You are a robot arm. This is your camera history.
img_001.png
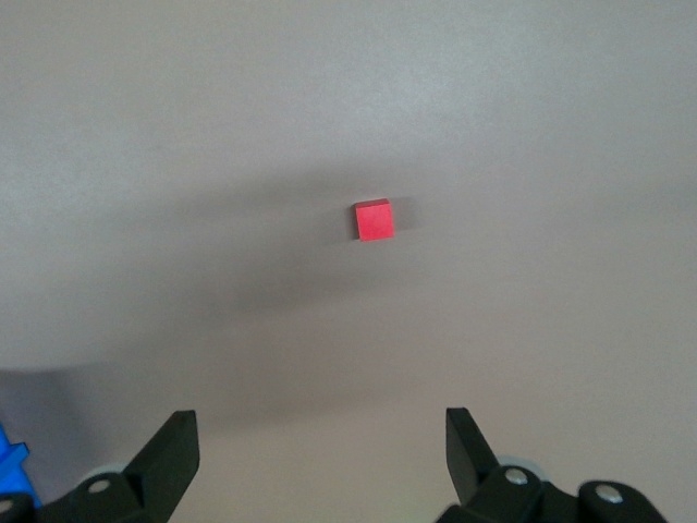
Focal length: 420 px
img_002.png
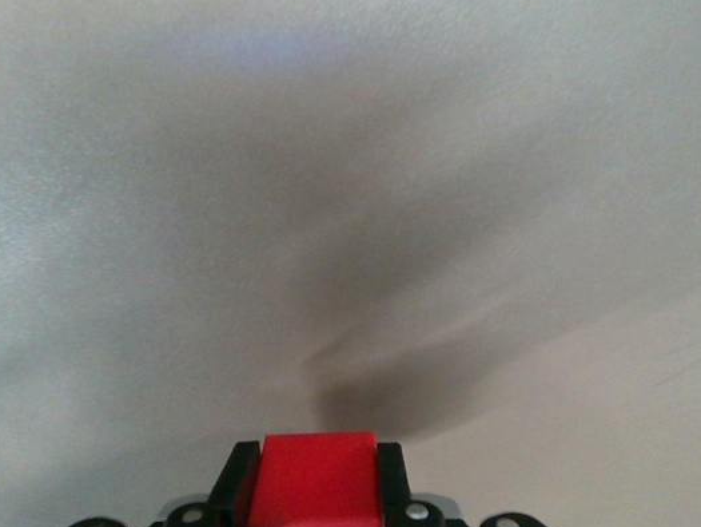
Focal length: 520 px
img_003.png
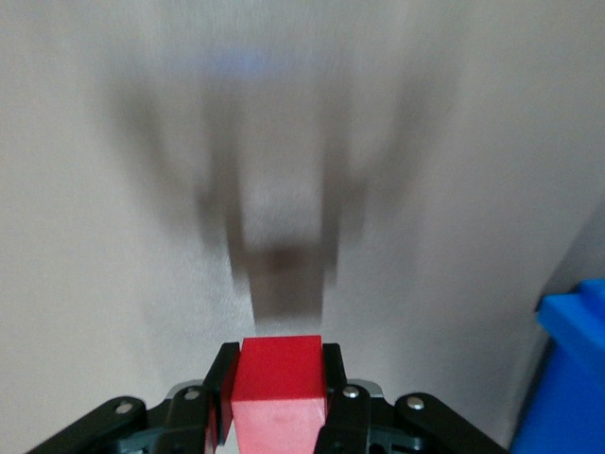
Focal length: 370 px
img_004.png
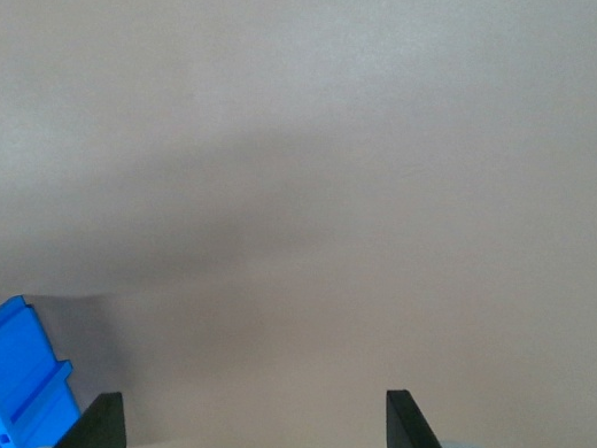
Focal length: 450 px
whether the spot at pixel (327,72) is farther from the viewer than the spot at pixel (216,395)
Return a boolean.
False
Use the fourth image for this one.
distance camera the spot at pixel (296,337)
Estimated at 63.4 cm.
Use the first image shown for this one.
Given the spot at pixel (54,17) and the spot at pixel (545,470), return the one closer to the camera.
The spot at pixel (54,17) is nearer.
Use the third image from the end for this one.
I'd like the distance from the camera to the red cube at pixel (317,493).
That's 13.7 cm.
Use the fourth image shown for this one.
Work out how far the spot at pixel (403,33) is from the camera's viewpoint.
It's 52.1 cm away.
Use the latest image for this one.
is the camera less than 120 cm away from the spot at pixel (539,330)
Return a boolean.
True
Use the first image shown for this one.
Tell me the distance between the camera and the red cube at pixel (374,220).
Close to 43.0 cm.
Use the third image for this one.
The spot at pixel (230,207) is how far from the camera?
The spot at pixel (230,207) sits about 16.2 cm away.
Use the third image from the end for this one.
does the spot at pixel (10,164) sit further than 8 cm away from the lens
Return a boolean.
True
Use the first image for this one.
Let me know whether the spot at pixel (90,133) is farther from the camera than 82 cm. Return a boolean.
False
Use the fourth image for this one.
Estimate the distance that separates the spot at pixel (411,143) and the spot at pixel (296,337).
My estimate is 30.9 cm.
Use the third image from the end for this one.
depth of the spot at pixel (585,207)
I'd say 15.9 cm.
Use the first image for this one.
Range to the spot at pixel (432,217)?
46.1 cm or so.
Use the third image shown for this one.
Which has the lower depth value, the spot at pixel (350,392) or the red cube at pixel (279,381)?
Going with the spot at pixel (350,392).
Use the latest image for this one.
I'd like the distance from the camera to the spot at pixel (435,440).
Roughly 11.6 cm.
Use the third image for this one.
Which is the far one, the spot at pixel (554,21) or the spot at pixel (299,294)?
My answer is the spot at pixel (299,294).
